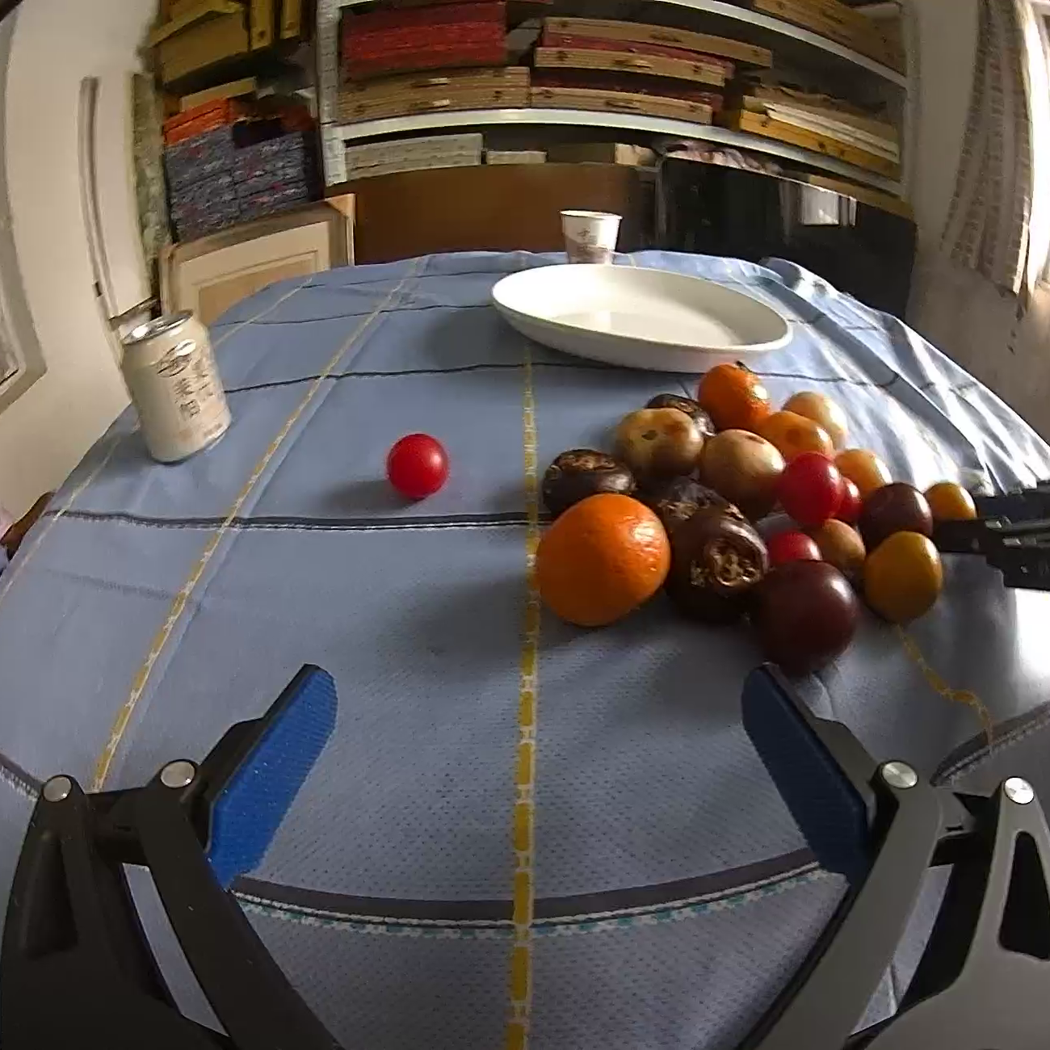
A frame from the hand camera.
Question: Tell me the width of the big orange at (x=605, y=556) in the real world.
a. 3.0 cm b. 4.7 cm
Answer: b.

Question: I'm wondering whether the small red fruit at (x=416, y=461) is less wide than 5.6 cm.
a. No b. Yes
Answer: b.

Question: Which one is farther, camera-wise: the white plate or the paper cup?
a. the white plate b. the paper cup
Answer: b.

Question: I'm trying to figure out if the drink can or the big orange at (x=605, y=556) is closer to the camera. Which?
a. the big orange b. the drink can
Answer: a.

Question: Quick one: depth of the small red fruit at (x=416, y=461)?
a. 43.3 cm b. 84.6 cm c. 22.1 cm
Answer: c.

